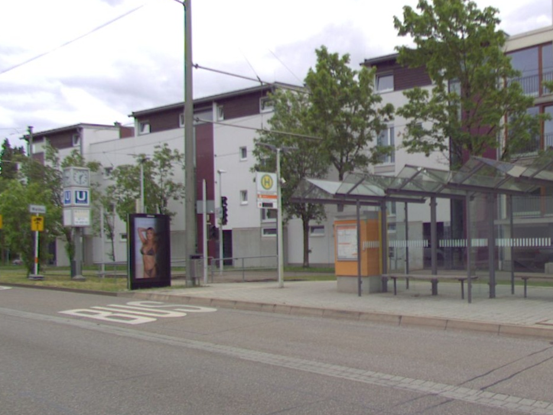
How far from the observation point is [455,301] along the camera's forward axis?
11910 millimetres

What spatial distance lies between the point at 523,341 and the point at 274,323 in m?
5.02

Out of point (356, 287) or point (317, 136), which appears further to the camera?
point (317, 136)

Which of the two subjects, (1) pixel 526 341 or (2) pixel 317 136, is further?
(2) pixel 317 136

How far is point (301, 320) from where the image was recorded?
11671mm

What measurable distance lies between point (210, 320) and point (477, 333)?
18.5ft

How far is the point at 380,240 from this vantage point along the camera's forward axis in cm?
1450

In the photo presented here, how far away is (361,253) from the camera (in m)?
14.1

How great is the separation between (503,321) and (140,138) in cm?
3935

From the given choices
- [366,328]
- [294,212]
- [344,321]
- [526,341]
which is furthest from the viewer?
[294,212]

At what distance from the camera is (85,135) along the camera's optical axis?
50238 millimetres

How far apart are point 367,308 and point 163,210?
29861mm

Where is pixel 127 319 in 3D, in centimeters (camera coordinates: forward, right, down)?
(1341, -316, 238)

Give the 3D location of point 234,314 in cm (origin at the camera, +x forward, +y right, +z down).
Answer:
(1285, -86, 224)

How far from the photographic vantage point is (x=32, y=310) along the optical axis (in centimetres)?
1665

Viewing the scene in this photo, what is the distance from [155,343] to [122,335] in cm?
167

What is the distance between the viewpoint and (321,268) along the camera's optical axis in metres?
34.6

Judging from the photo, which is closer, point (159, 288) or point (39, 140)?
point (159, 288)

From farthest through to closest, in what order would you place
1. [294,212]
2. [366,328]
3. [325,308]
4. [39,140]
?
[39,140], [294,212], [325,308], [366,328]

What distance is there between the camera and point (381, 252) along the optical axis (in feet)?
47.6

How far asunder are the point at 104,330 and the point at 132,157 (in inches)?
1413

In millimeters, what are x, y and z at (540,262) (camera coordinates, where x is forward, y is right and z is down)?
(29465, 13970, 2794)

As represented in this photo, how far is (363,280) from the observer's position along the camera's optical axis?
14063 millimetres
